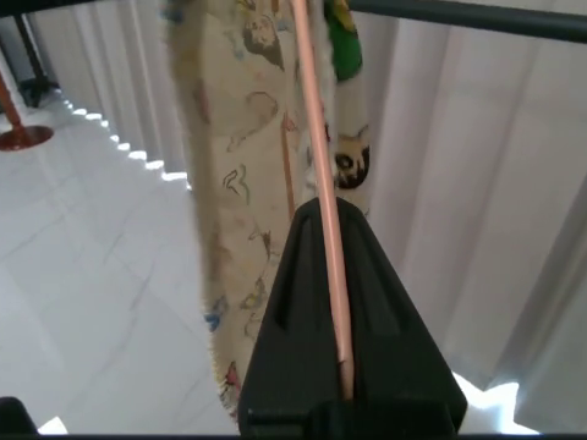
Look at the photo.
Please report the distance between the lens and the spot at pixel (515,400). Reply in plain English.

The camera is 110.3 cm from the spot at pixel (515,400).

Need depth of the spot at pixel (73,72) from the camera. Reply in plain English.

It's roughly 274.7 cm from the lens.

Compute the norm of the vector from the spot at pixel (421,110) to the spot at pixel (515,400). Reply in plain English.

Somewhere around 84.7 cm.

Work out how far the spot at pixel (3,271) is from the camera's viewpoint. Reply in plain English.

I'd say 171.1 cm.

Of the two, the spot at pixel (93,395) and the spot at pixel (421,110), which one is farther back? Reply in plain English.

The more distant is the spot at pixel (93,395).

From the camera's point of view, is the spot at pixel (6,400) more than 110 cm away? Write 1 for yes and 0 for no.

0

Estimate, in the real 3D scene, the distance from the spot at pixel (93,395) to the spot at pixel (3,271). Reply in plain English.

About 84.8 cm, straight-line.

